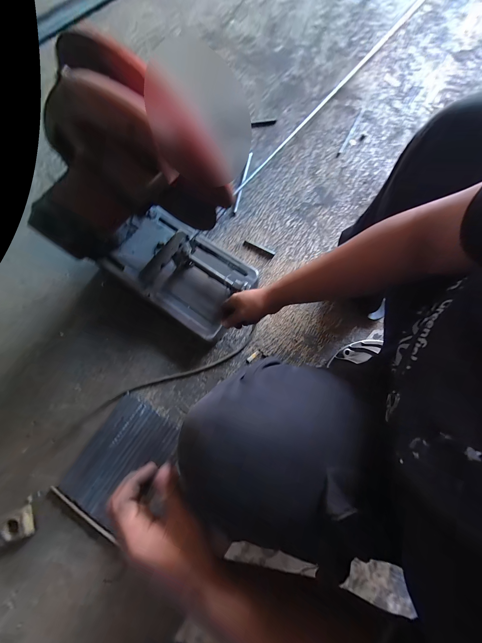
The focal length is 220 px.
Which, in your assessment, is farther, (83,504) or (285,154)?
(285,154)

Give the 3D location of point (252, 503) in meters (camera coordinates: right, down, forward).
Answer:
(0.010, 0.160, 0.195)

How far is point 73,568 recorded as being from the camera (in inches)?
20.55

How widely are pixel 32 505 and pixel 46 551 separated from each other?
109 millimetres

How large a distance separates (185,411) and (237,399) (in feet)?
1.55

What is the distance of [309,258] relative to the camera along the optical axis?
29.03 inches

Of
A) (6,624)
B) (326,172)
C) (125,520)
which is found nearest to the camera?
(125,520)

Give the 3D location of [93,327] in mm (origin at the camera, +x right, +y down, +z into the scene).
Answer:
(-429, 17, 644)

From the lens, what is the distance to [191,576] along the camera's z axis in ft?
0.66

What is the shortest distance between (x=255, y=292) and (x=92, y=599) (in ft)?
2.60

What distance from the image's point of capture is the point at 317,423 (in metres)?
0.20

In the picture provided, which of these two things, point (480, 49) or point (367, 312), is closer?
point (367, 312)

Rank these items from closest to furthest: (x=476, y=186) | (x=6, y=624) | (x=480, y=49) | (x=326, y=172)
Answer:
(x=476, y=186) → (x=6, y=624) → (x=326, y=172) → (x=480, y=49)

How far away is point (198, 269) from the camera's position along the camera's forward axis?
64.7 centimetres

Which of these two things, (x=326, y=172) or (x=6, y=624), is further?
(x=326, y=172)

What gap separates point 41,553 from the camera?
519 mm

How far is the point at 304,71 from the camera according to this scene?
0.91 meters

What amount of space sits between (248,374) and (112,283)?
0.57 metres

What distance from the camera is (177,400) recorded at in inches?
24.72

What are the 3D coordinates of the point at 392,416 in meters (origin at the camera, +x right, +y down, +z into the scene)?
(0.132, 0.083, 0.193)

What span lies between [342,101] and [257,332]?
3.177 ft

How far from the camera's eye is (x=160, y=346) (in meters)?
0.65

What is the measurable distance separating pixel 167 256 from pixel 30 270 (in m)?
0.47
